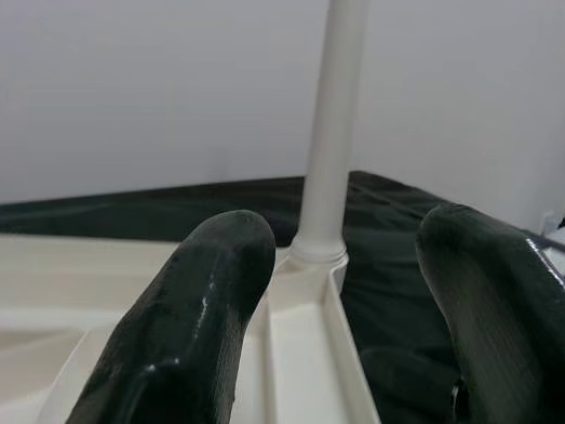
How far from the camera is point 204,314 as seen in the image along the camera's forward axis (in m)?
0.062

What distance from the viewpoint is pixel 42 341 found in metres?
0.230

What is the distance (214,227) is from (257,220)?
14mm

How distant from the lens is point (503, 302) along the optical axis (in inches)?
2.49

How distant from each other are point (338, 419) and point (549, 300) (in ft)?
0.574

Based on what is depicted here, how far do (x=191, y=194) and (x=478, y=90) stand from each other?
59.8 centimetres

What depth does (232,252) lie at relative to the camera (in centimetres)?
7.5

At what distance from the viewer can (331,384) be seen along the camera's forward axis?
0.233m

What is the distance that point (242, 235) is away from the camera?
0.084 metres

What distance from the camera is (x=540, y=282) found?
0.203 feet

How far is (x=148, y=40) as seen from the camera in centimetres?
48.9

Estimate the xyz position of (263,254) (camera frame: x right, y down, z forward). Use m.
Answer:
(-0.004, 0.009, 0.091)

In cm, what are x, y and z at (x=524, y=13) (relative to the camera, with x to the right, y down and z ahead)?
(47.3, -38.8, 81.8)

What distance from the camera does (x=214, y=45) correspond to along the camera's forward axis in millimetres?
535

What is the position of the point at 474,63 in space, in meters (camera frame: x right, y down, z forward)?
(0.364, -0.282, 0.804)
